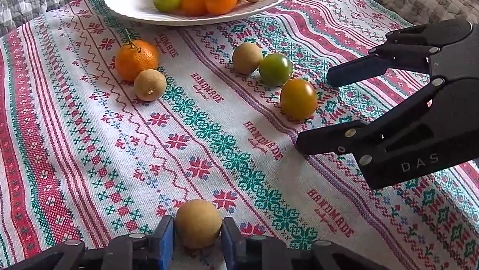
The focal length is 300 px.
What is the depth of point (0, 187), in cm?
19.3
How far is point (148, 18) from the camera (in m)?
0.24
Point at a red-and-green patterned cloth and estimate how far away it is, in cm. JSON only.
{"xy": [48, 130], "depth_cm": 21.4}
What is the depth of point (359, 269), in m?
0.08
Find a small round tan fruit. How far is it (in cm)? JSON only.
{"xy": [198, 228], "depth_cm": 14.4}
